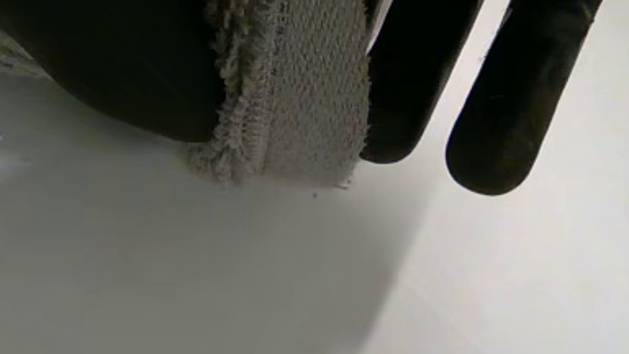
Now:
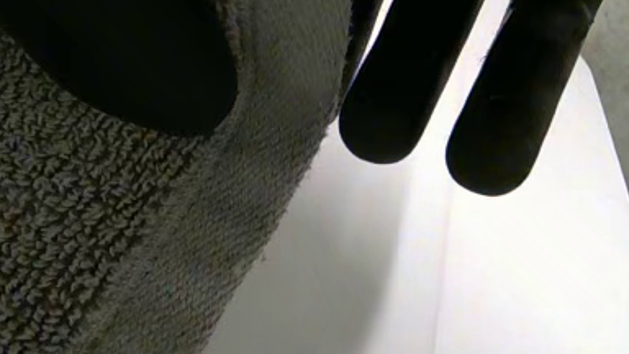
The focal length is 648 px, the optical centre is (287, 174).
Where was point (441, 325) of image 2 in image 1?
out of view
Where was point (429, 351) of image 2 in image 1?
out of view
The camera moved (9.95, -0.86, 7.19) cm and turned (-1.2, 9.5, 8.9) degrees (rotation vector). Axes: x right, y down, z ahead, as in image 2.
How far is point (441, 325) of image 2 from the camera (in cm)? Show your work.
Match in image 1: out of view, so can't triangulate
Estimated depth ≈ 21.6 cm
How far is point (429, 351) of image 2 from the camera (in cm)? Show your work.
Match in image 1: out of view, so can't triangulate
Estimated depth ≈ 20.5 cm
